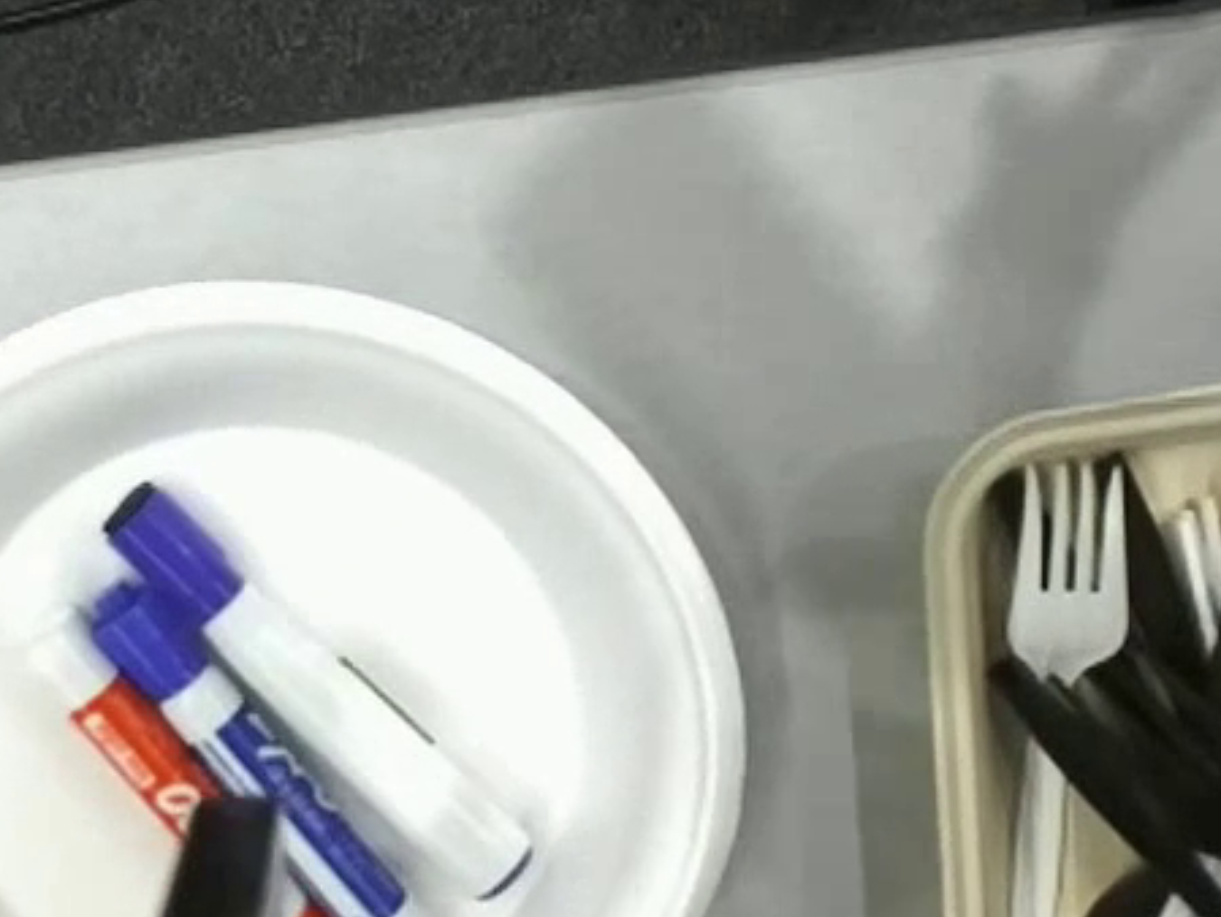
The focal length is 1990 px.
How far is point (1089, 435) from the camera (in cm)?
41.5
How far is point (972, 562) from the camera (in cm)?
43.9
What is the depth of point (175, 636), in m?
0.457
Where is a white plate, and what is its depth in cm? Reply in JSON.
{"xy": [411, 484], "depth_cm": 45.9}
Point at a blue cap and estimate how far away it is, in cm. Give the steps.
Position in the image: (158, 538)
Endpoints: (120, 503), (223, 607)
Size in the image = √((223 - 120)² + (607 - 503)²) = 146 px
True size ≈ 3.3 cm
Depth = focal length × true size / size in the image = 1990 × 3.3 / 146 = 45.0 cm
